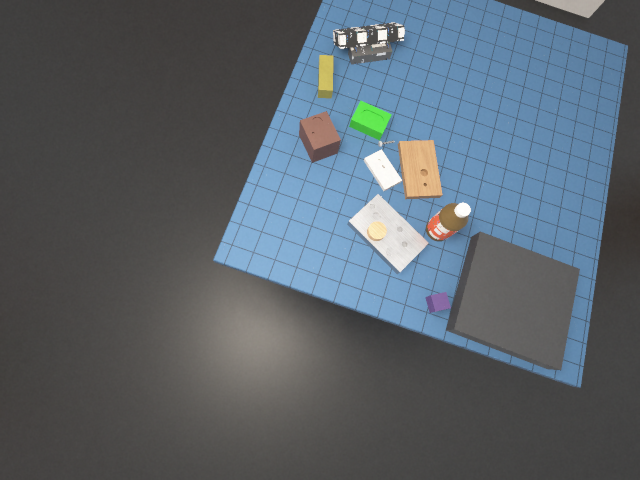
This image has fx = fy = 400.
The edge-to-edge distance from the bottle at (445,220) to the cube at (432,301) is 131 mm.
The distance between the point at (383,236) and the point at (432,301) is 187 mm.
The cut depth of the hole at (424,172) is 12 mm.
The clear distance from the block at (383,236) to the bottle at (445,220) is 24 mm.
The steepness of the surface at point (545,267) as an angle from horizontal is 0 deg.
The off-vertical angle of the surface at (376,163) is 90 deg.
